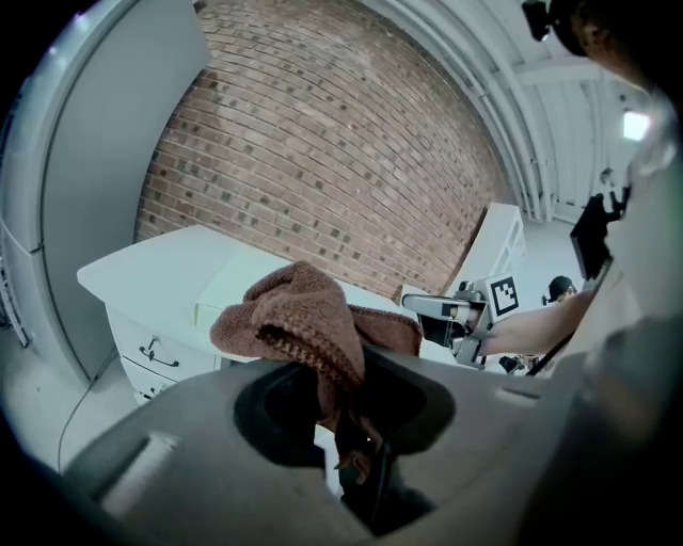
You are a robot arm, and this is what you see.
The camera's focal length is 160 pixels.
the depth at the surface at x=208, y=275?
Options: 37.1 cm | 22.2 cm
37.1 cm
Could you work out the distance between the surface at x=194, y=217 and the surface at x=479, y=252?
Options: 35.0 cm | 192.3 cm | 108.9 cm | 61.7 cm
192.3 cm
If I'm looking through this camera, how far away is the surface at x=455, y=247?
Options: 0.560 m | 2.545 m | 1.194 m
1.194 m
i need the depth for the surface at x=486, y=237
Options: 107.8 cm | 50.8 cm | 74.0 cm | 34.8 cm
107.8 cm
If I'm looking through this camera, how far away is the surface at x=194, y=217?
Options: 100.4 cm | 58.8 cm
58.8 cm
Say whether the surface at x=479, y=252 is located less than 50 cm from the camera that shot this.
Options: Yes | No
No
